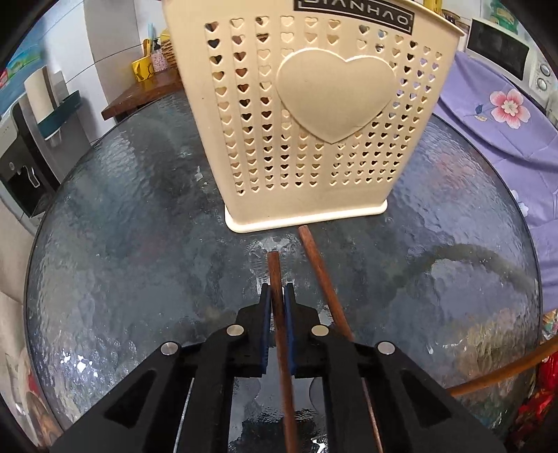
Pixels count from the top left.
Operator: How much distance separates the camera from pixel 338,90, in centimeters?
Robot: The camera is 7.4 cm from pixel 338,90.
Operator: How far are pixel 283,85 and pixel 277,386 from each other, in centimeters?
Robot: Roughly 14.9 cm.
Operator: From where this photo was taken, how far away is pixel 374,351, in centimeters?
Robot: It's 6.5 cm away.
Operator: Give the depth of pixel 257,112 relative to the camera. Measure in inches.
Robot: Roughly 3.2 in from the viewpoint.
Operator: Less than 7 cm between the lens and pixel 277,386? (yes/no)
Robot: no
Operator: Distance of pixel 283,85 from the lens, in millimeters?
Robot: Looks like 70 mm.
